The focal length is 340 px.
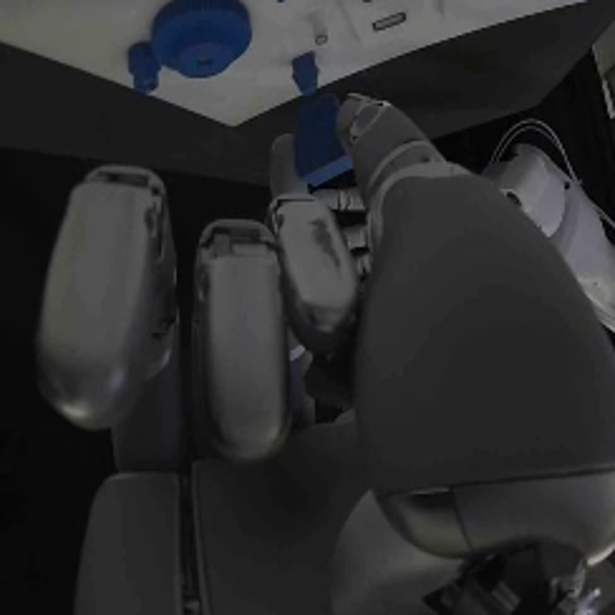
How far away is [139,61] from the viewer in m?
0.171

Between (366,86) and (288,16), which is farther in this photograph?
(366,86)

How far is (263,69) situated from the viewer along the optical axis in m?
0.246

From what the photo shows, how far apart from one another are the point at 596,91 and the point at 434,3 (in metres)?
1.521

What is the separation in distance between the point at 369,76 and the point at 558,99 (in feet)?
4.629

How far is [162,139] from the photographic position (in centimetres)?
32.5

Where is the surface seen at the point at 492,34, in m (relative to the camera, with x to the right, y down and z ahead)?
(0.177, -0.208, 0.247)

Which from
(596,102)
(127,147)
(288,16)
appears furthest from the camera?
(596,102)

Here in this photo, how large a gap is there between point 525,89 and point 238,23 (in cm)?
49.9

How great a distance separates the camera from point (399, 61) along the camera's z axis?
0.284 metres

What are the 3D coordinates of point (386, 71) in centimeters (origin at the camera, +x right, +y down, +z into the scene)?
(7.8, -19.2, 30.3)

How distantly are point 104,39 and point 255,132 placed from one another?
23.2cm

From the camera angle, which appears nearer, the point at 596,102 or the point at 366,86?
the point at 366,86

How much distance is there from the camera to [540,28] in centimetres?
24.2

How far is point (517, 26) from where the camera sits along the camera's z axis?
0.237 meters

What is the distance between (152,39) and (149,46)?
0.015m

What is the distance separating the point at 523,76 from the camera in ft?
1.217

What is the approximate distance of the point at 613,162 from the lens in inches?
39.58

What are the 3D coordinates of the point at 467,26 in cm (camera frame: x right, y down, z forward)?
(13.3, -18.9, 22.2)

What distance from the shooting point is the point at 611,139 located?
0.996 meters

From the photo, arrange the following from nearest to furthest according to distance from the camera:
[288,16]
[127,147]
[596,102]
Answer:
[288,16]
[127,147]
[596,102]

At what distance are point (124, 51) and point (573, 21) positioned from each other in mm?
415

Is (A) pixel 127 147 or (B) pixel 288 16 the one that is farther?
(A) pixel 127 147
